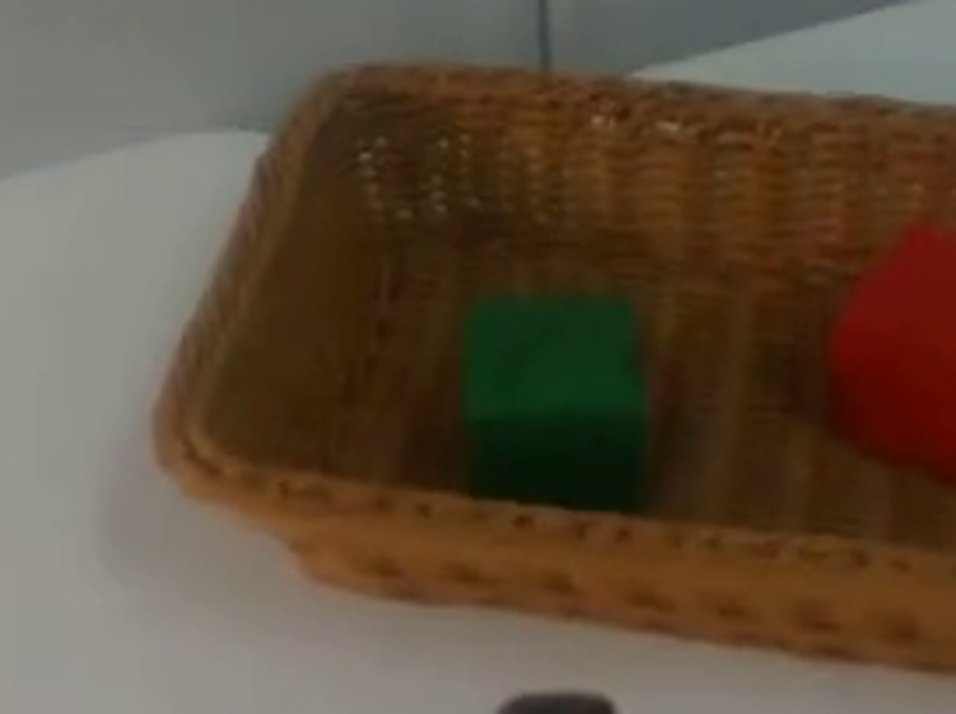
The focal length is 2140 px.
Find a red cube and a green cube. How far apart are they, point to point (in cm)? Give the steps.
Red cube: pixel (936, 334), depth ≈ 59.9 cm
Green cube: pixel (555, 365), depth ≈ 59.0 cm
Gap across the image ≈ 10.7 cm
Depth gap = 59.9 − 59.0 = 0.9 cm
Total distance = √(gap across the image² + depth gap²) = √(10.7² + 0.9²) = 10.7 cm
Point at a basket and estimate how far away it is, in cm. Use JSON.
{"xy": [421, 190], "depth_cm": 69.9}
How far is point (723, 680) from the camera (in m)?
0.589
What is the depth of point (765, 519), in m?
0.618
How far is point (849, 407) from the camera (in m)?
0.627
